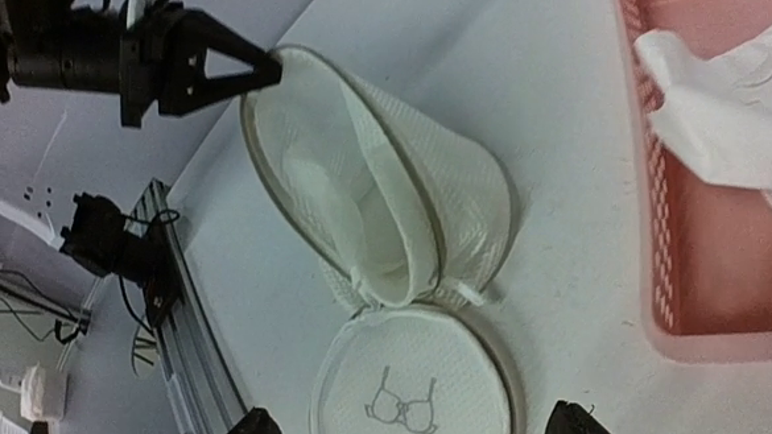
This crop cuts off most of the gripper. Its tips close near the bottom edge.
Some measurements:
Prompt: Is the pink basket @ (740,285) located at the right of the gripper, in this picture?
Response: yes

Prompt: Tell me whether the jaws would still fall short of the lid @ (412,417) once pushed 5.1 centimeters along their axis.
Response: yes

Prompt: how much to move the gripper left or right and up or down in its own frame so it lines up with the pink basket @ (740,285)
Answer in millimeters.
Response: right 172 millimeters / down 36 millimeters

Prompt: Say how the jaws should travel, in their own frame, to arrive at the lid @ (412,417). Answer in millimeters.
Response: left 1 millimeter / down 157 millimeters / forward 123 millimeters

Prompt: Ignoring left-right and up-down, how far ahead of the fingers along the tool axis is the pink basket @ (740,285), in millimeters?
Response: around 93 millimeters

